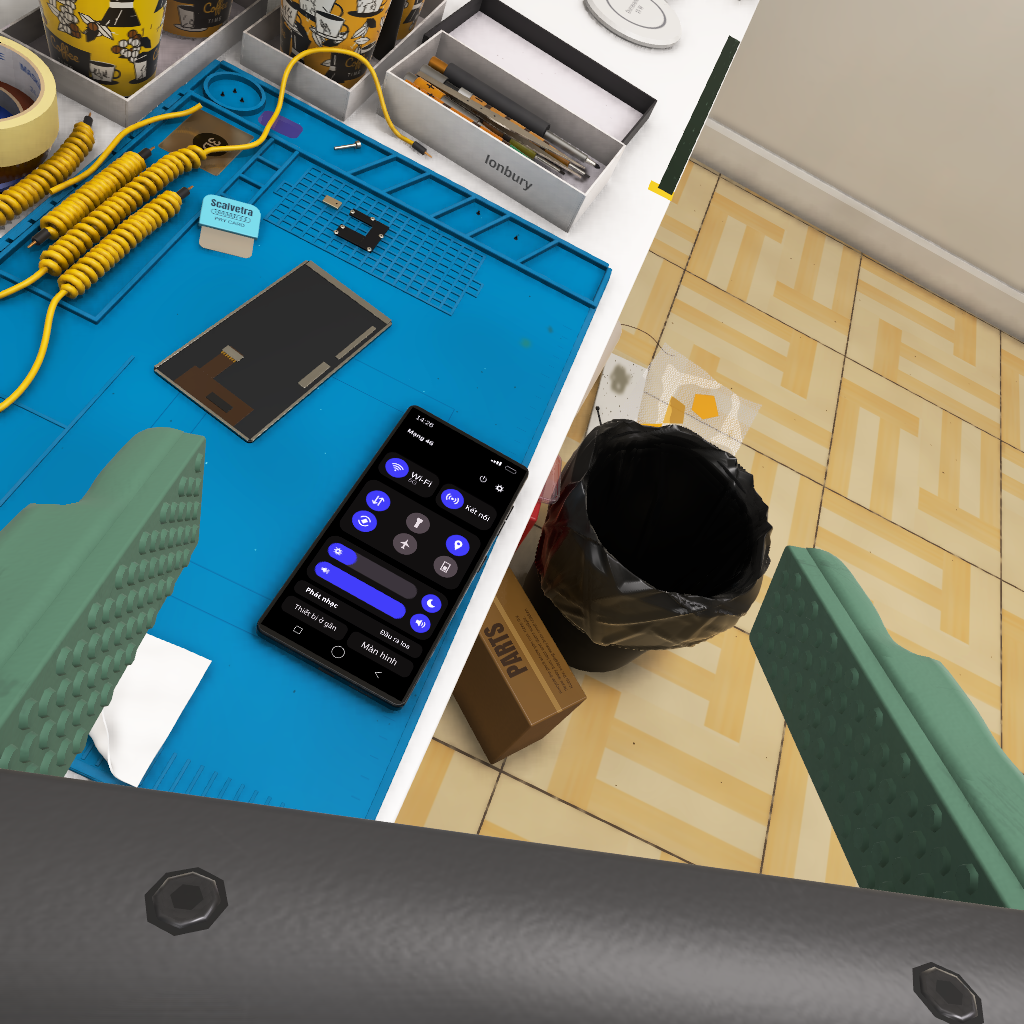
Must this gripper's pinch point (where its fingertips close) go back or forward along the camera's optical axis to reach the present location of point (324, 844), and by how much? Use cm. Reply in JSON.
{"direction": "back", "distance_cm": 9.1}

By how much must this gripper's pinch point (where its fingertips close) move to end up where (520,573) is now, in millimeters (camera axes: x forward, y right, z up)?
(1245, 16, -89)

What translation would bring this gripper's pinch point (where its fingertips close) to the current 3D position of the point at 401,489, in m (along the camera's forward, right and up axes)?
(0.325, -0.055, 0.017)

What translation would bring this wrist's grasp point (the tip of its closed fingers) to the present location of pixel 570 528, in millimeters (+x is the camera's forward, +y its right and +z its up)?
(956, 74, -15)

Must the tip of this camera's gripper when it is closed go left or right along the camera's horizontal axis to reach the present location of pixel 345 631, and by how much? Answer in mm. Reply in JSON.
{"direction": "left", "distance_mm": 75}

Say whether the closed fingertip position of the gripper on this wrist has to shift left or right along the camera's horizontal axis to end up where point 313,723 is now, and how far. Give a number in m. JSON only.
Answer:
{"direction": "left", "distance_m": 0.086}

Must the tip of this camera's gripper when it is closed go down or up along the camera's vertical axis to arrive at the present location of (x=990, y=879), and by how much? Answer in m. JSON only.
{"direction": "down", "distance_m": 0.032}

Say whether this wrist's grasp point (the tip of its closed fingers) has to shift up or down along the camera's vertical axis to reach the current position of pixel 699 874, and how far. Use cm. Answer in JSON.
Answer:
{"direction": "down", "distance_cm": 2.1}

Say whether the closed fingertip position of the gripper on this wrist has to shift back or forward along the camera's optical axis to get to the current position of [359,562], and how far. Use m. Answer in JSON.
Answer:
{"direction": "forward", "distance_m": 0.294}

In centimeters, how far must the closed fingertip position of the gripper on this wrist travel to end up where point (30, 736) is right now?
8.0

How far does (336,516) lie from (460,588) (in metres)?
0.072

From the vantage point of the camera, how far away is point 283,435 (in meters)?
0.482

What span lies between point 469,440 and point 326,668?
0.521 feet

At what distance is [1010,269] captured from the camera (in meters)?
2.135

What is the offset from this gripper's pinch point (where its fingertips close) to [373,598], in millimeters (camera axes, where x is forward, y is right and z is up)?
(287, -64, -37)

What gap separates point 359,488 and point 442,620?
83 mm

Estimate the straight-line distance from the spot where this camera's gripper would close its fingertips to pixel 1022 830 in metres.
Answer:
0.085

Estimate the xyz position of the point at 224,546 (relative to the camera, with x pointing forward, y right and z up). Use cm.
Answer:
(43.8, -13.8, -1.7)

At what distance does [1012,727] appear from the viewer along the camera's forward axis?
1.566 metres

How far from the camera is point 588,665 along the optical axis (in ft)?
4.343
